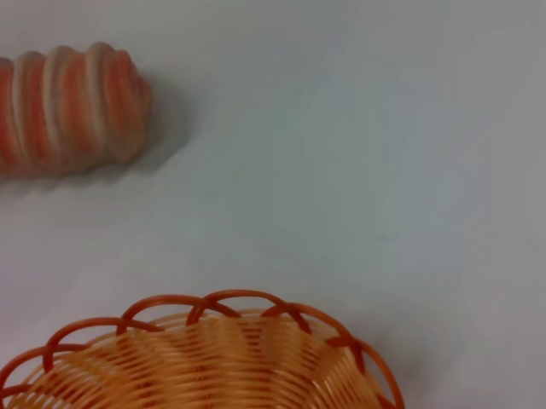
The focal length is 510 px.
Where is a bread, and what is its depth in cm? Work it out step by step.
Position in the image: (67, 107)
Edges: (75, 50), (75, 172)
Size in the image = 172 − 50 = 122 px
Actual size ≈ 6.0 cm
Distance = focal length × actual size / size in the image = 510 × 6.0 / 122 = 25.1 cm
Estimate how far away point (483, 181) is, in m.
0.24
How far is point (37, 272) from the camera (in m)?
0.26
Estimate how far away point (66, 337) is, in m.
0.24
